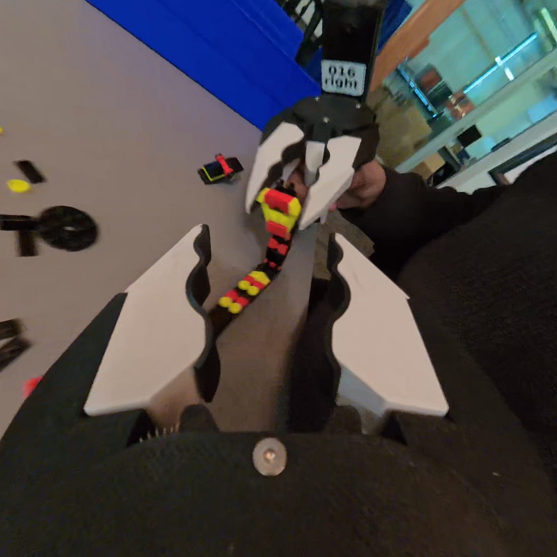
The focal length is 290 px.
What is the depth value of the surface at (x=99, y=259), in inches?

Approximately 7.3 in.

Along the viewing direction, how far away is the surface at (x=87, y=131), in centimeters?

The depth is 21.9 cm.

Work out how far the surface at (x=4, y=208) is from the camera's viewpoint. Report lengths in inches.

It's about 6.3 in away.

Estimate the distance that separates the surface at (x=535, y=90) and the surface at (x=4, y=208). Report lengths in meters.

5.498 m or so.

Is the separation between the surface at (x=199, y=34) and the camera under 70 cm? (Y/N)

Y

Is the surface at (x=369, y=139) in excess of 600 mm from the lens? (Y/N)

N

